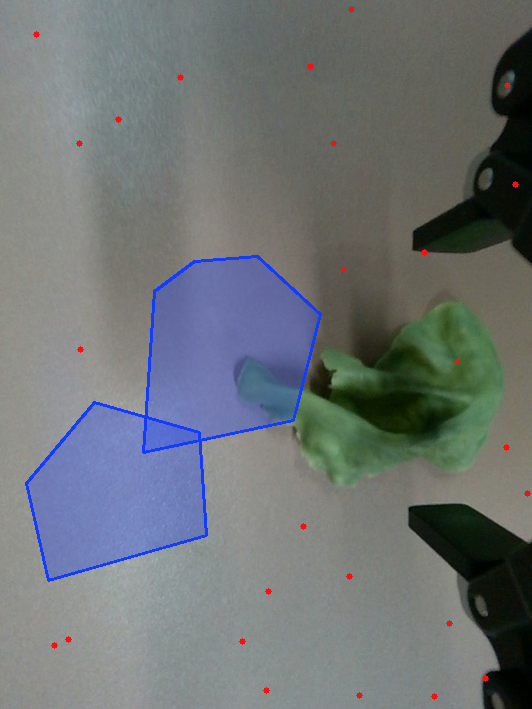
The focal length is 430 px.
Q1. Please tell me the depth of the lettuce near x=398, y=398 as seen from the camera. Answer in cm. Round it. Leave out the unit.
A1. 17

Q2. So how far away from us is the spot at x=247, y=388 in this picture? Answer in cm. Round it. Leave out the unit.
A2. 17

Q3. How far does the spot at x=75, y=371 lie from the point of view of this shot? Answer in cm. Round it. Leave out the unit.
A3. 16

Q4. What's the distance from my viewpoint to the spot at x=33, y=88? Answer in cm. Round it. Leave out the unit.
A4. 15

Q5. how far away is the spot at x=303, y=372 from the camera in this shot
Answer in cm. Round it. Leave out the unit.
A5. 18

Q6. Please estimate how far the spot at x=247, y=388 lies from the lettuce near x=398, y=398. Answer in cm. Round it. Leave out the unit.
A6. 6

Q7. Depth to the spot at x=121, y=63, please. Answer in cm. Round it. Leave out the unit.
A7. 16

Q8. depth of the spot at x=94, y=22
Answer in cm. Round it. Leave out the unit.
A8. 16

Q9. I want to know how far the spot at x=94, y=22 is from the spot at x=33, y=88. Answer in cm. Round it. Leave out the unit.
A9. 3

